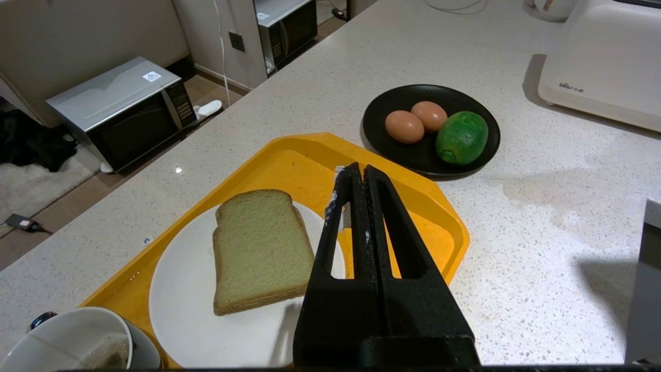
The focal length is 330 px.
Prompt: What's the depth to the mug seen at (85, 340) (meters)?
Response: Roughly 0.263 meters

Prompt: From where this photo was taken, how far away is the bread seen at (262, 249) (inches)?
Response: Roughly 14.0 inches

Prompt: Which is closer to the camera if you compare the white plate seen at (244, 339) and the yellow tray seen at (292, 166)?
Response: The white plate

